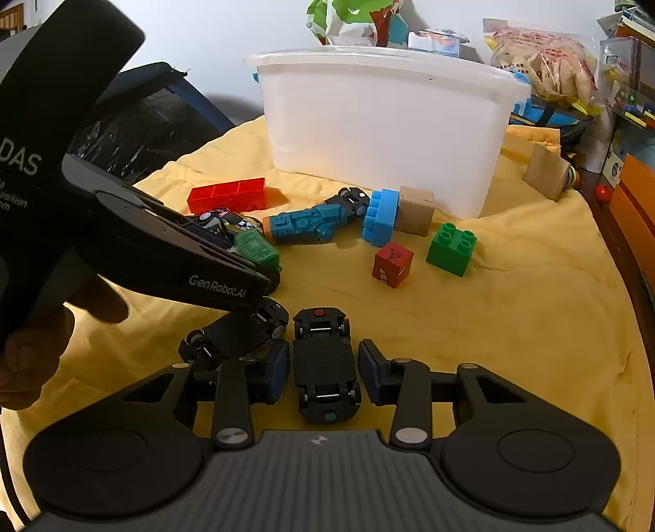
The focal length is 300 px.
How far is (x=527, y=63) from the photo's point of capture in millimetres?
355

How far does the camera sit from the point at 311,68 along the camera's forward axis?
0.233 metres

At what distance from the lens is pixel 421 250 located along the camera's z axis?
23.7 cm

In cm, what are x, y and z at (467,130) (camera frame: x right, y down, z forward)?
(11.7, -11.8, 21.0)

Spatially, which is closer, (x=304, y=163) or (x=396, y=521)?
(x=396, y=521)

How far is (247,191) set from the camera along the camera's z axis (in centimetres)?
26.7

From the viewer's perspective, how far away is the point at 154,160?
66.6cm

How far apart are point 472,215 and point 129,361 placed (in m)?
0.306

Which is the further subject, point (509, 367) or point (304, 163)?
point (304, 163)

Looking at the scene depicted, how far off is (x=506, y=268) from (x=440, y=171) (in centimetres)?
10.4

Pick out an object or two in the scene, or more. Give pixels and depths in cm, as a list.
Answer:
- dark chair [135,119]: 75.2 cm
- white plastic bin [385,122]: 24.3 cm
- upturned black toy car [325,364]: 15.0 cm

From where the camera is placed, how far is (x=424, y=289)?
207 millimetres

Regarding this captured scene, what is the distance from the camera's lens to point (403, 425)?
2.40 inches

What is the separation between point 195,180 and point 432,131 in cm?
26.7

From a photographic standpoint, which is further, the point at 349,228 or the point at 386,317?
the point at 349,228

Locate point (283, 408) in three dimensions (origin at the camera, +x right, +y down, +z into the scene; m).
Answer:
(-0.021, 0.069, 0.147)

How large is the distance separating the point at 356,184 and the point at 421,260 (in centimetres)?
12.4

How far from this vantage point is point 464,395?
7.4 cm
